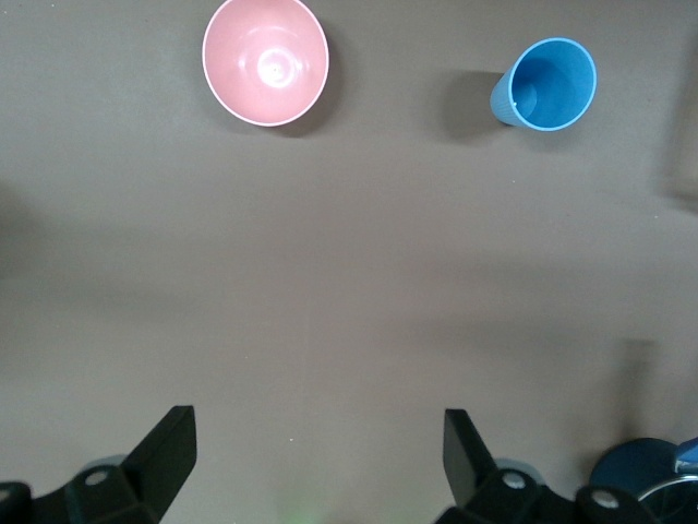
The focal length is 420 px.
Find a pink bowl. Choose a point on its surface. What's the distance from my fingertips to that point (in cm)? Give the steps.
Where the fingertips would meet: at (323, 417), depth ≈ 16.4 cm
Pink bowl: at (265, 54), depth ≈ 48.3 cm
Forward = object depth - fingertip depth = 48.3 - 16.4 = 31.9 cm
Right of the fingertips ≈ -8.8 cm
Down from the fingertips ≈ -30.1 cm
Straight-line distance = √(forward² + right² + down²) = √(31.9² + (-8.8)² + (-30.1)²) = 44.7 cm
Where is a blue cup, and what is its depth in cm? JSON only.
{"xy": [546, 92], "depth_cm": 47.2}
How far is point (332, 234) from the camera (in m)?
0.54
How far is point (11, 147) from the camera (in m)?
0.53
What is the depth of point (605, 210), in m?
0.53
